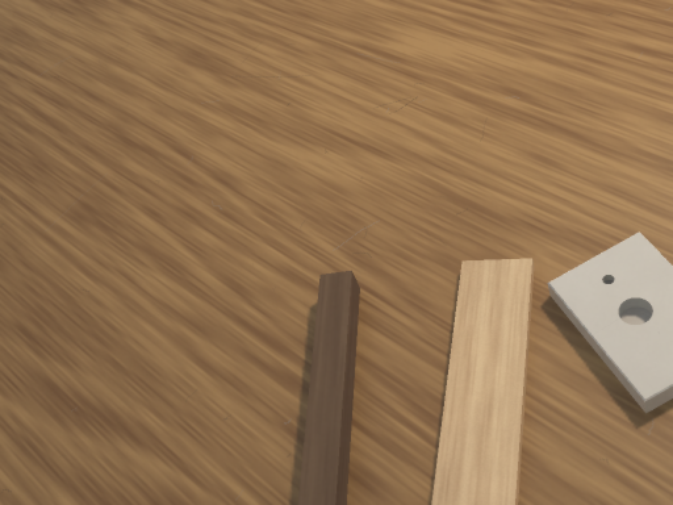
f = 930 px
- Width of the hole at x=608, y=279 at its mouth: 0.4 cm
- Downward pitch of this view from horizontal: 48°
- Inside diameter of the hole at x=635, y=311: 1.2 cm
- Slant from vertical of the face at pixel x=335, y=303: 90°
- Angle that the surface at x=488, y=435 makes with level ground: 0°
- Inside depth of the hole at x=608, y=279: 0.3 cm
